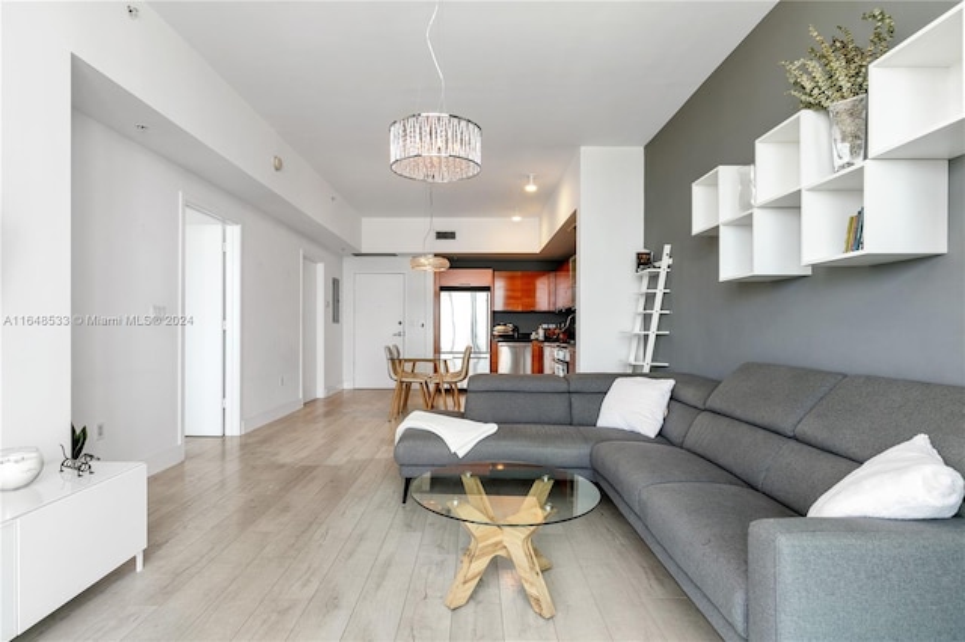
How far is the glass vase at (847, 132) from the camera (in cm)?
197.8
